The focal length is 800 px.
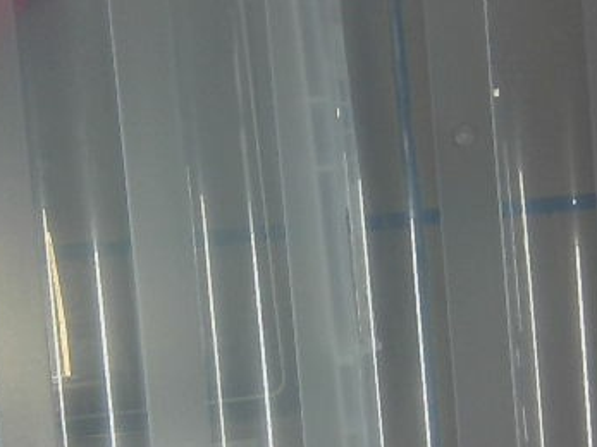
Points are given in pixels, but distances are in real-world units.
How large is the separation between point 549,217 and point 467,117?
0.269ft

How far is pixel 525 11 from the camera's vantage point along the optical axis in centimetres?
48.7

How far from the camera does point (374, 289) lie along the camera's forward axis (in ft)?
1.66

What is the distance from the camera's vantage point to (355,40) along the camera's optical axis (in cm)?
49.1

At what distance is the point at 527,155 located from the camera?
495mm

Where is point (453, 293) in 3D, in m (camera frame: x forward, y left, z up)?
(0.504, -0.098, -0.044)

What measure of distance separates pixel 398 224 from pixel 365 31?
0.12 m

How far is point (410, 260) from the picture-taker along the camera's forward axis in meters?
0.50

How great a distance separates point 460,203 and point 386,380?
12.1 cm

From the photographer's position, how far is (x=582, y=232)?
0.50m

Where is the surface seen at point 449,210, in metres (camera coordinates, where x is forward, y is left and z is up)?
(0.499, -0.095, 0.008)

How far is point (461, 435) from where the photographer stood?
51.1 cm

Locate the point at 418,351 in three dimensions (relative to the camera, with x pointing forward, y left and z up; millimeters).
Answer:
(507, -76, -81)

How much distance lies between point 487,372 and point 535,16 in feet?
0.74

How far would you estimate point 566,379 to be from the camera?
1.662 feet

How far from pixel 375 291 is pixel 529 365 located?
10.9 centimetres

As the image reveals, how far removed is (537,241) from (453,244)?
5.3 centimetres

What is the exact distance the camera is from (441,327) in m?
0.51
